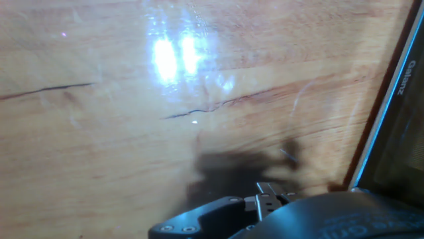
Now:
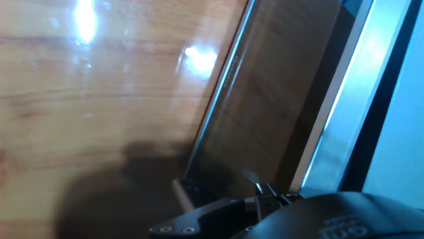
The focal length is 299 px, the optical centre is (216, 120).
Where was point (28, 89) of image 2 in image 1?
[242, 142]
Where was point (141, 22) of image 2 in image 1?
[323, 60]
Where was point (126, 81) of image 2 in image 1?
[318, 118]
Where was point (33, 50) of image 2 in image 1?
[241, 108]
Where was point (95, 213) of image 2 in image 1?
out of view
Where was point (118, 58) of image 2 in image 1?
[308, 98]
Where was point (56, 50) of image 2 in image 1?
[259, 104]
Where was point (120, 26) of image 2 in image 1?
[307, 69]
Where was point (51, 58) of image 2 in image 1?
[256, 112]
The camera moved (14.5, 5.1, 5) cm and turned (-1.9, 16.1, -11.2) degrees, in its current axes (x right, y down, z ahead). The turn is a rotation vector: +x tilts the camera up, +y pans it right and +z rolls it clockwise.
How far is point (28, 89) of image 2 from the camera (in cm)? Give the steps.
Match in image 1: (242, 142)
Lens distortion: small
Without the rotation = (242, 142) rotated by (1.9, -16.1, 11.2) degrees = (154, 129)
Parallax in x = 154 - 28 = 126 px
Pixels from centre = 154 - 216 = -62 px
Depth = (focal length · move right - pixels from centre · move ahead) / parallax = (299 · 14.5 - (-62) · 5) / 126 = (4335.5 - (-310)) / 126 = 4645.5 / 126 = 36.9 cm
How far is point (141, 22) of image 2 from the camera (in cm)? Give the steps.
Match in image 1: (323, 60)
Lens distortion: small
Without the rotation = (323, 60) rotated by (1.9, -16.1, 11.2) degrees = (245, 66)
Parallax in x = 245 - 141 = 104 px
Pixels from centre = 245 - 216 = 29 px
Depth = (focal length · move right - pixels from centre · move ahead) / parallax = (299 · 14.5 - 29 · 5) / 104 = (4335.5 - 145) / 104 = 4190.5 / 104 = 40.3 cm
